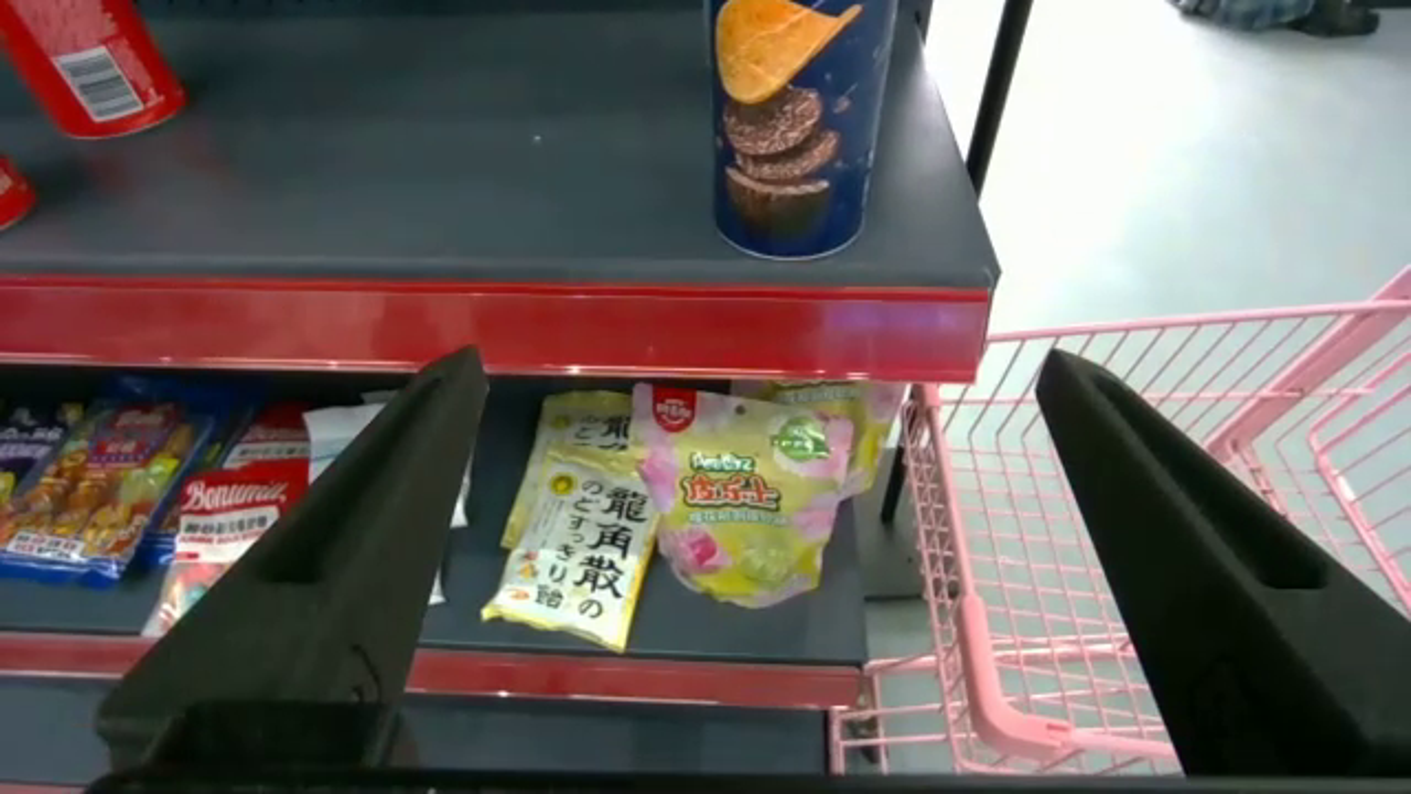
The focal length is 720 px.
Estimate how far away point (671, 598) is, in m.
0.646
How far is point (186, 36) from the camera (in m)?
0.504
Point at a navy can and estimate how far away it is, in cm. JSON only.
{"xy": [801, 54], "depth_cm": 23.4}
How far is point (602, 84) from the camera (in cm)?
42.7
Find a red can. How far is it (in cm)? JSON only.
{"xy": [80, 45], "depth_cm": 36.3}
